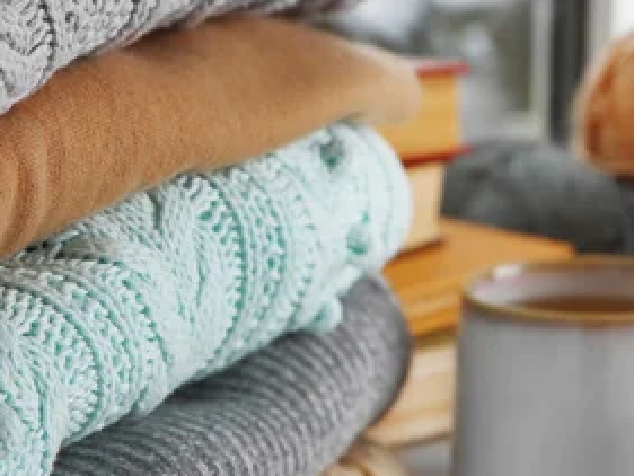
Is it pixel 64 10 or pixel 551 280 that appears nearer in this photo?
pixel 64 10

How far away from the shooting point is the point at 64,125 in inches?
13.6

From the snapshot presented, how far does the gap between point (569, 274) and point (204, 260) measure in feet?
0.53

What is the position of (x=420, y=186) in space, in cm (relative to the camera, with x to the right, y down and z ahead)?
(4, -2, 57)

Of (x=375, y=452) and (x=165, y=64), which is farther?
(x=375, y=452)

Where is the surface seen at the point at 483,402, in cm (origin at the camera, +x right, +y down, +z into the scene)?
(5, 5, 48)

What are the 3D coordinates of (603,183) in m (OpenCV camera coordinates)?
(0.12, -0.02, 0.65)

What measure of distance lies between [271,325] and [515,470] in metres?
0.10

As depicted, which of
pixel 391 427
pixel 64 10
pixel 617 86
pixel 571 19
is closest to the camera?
pixel 64 10

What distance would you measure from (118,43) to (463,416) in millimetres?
178

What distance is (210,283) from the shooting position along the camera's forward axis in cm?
39

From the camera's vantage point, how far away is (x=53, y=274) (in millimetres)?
352

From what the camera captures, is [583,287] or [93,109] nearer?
[93,109]

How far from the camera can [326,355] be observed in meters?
0.44

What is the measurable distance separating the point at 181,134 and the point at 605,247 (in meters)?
0.31

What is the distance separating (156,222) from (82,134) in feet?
0.13

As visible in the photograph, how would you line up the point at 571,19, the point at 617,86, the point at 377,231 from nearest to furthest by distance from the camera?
the point at 377,231
the point at 617,86
the point at 571,19

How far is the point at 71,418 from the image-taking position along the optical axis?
35 centimetres

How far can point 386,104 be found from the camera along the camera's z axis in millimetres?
458

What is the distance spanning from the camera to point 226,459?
0.39 meters

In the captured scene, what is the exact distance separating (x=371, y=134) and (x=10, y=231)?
6.4 inches

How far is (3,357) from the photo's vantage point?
12.9 inches

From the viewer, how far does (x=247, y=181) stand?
411mm
